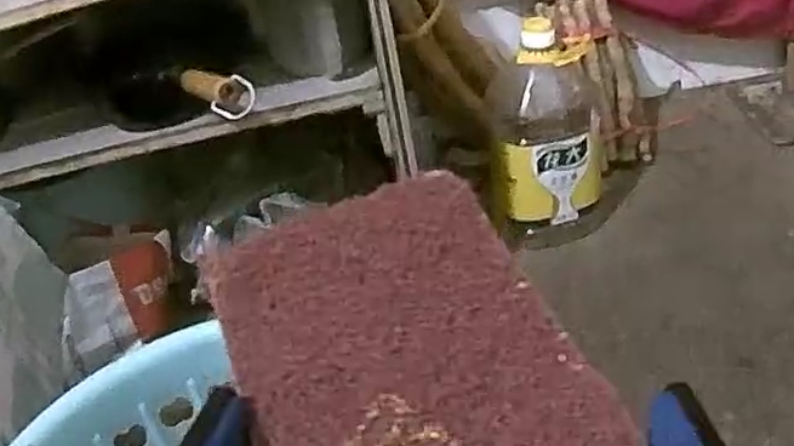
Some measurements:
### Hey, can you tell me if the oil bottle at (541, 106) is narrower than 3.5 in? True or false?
false

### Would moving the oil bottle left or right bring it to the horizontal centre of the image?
left

